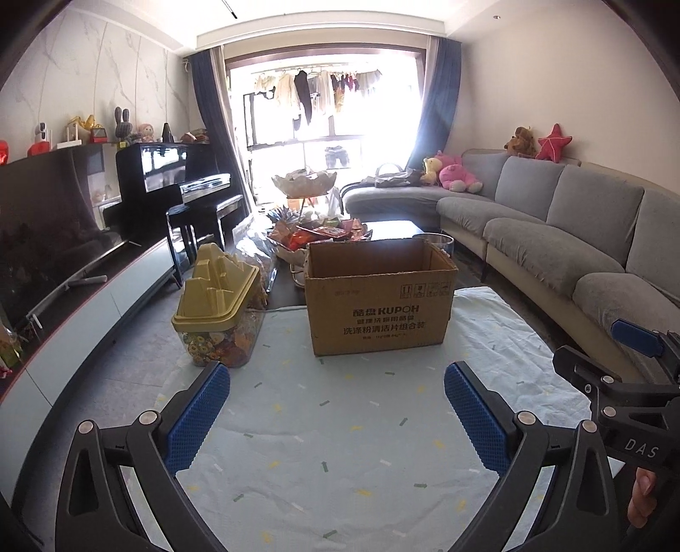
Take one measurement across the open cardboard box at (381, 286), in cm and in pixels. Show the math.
Actual size: about 20.5 cm
Edge pixels: (379, 240), (384, 351)
Size in the image = sqrt((384 - 379)^2 + (351 - 240)^2) = 111 px
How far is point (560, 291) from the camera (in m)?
0.738
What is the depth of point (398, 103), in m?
3.088
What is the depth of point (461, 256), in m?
1.792
